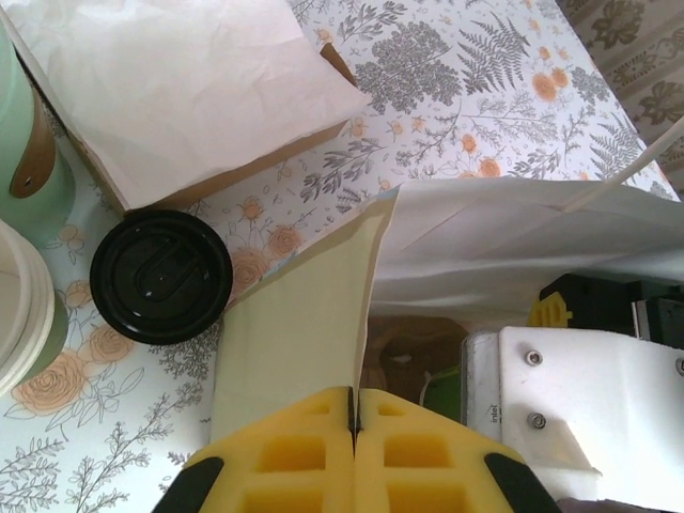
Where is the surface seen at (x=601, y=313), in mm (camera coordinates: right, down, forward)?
(113, 25, 183)

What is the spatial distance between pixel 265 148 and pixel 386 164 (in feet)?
0.495

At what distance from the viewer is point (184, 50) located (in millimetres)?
311

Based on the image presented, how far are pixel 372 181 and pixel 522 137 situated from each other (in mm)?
228

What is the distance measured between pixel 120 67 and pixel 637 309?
13.40 inches

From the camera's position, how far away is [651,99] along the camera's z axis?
638mm

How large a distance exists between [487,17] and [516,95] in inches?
4.39

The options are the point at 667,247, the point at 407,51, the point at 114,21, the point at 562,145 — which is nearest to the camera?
the point at 667,247

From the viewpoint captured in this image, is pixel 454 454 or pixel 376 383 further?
pixel 376 383

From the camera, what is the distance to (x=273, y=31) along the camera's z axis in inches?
13.60

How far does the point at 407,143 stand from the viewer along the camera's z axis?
0.432 m

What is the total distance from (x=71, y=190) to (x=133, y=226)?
0.196 ft

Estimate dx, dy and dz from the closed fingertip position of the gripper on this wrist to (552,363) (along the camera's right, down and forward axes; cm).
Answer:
(6.8, 0.2, 4.5)

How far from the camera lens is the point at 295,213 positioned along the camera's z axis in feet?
1.194

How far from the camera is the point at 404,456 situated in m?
0.073

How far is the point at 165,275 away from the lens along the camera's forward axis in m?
0.291

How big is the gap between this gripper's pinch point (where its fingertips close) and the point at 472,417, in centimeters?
6.4

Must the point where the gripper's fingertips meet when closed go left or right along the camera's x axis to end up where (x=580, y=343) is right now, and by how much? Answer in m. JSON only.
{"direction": "right", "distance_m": 0.079}

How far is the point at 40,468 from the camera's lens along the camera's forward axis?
256mm

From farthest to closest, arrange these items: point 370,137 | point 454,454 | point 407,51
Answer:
1. point 407,51
2. point 370,137
3. point 454,454

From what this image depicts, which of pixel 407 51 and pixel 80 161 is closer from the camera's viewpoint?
pixel 80 161

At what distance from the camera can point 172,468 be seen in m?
0.284

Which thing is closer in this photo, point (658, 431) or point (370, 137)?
point (658, 431)

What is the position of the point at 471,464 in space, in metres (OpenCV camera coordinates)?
(0.019, 0.031, 0.062)

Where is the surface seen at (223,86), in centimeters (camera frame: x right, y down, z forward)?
(-9.3, -13.0, 31.5)

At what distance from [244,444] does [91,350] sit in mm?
266

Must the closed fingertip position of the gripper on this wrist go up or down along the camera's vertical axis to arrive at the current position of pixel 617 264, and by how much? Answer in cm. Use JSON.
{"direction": "up", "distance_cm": 3.1}
